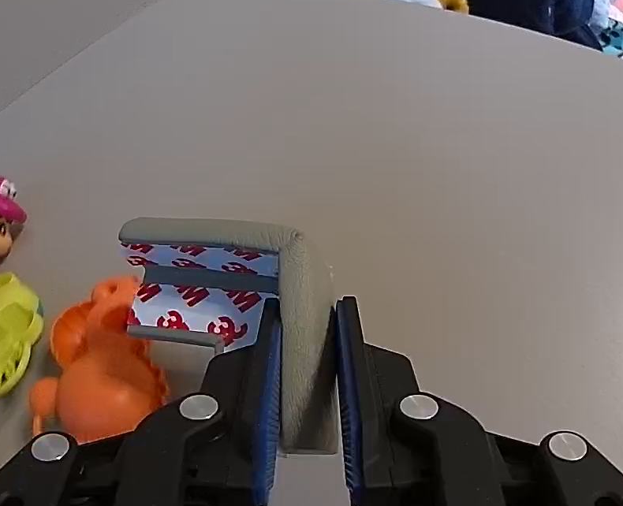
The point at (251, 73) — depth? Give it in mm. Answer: That's 299mm.
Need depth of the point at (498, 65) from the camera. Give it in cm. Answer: I'd estimate 26.2cm.
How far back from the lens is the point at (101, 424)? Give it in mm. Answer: 146mm from the camera.
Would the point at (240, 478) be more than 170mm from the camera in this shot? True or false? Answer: False
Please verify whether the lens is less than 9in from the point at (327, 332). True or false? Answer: True
